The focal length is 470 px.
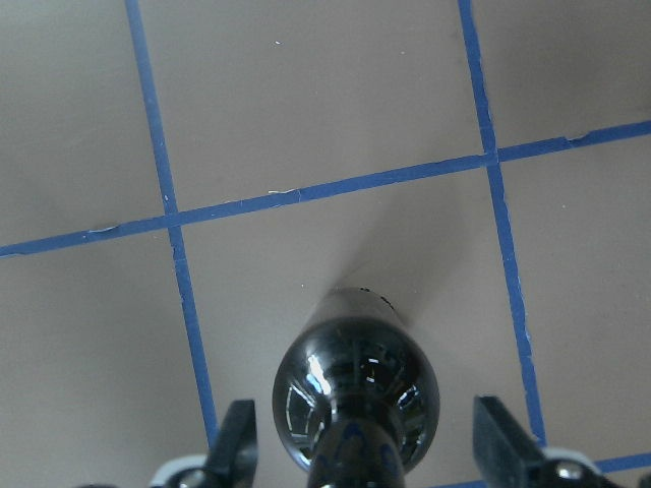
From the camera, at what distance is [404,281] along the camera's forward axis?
35.1 cm

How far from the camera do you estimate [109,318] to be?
0.36m

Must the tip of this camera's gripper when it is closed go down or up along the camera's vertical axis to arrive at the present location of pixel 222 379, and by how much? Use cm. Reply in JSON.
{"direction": "down", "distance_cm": 4.7}

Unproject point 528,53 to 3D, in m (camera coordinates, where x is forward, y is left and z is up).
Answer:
(0.341, -0.143, 0.137)

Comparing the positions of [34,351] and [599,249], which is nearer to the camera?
[599,249]

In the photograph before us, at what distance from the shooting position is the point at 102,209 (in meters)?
0.36

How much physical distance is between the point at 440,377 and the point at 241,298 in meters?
0.16

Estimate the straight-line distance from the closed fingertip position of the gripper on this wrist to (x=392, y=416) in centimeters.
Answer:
1.7

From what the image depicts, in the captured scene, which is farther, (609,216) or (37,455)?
(37,455)

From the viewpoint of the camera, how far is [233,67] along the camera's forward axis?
0.35 meters

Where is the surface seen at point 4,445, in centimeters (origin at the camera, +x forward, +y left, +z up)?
(37.2, 26.1, -16.4)

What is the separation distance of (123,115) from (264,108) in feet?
0.36

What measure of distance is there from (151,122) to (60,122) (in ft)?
0.24

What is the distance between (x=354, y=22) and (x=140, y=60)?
16.4 centimetres

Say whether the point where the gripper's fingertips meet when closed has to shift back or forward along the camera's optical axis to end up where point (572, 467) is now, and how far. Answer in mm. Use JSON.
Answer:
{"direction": "back", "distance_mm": 52}

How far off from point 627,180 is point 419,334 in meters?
0.19

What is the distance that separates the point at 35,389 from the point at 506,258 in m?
0.38

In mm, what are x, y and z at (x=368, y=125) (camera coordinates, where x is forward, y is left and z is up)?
(349, -28, 86)

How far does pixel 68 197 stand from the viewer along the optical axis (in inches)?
14.29

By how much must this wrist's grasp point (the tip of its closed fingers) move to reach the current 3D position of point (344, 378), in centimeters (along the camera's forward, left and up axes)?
(2.2, 0.6, 0.7)

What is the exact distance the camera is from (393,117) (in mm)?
348

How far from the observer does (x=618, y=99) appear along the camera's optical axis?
1.111 ft

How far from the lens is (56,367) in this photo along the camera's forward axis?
1.207 ft

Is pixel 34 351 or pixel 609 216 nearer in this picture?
pixel 609 216

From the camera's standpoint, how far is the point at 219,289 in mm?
359
